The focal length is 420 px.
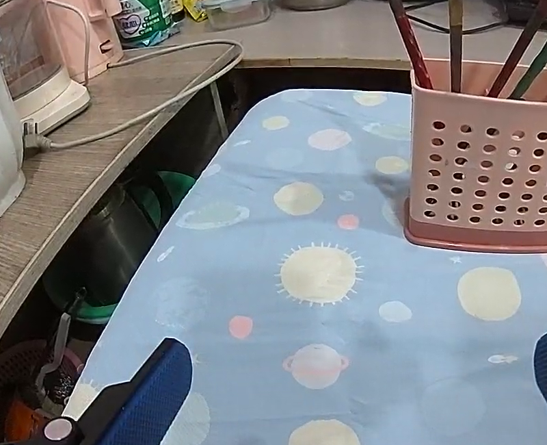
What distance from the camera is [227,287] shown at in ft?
1.132

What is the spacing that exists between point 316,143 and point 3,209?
37.2 cm

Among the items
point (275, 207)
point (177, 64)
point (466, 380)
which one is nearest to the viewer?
point (466, 380)

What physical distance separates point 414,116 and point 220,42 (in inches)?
18.51

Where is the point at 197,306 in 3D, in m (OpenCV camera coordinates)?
(-0.064, 0.068, 0.338)

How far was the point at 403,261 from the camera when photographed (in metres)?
0.333

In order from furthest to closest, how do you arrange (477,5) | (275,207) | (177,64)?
(477,5) > (177,64) > (275,207)

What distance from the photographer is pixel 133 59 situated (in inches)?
25.89

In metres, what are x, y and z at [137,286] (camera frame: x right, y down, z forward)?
(-0.126, 0.057, 0.368)

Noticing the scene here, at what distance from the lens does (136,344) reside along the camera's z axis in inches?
12.71

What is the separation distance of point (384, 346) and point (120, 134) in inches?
14.75

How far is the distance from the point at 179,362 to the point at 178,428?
0.194m

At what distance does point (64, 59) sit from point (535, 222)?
2.195 feet

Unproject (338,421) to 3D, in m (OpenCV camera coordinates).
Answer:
(0.037, 0.129, 0.249)

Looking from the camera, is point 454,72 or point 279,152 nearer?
point 454,72

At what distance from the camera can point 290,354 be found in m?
0.291

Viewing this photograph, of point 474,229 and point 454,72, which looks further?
point 474,229

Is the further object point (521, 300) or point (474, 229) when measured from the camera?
point (474, 229)

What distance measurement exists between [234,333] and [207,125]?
1.617 feet

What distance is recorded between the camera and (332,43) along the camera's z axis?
63.5 centimetres

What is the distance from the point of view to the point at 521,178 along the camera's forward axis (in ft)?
0.881

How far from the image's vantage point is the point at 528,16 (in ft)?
1.949

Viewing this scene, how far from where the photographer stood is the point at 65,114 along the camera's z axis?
0.523 m
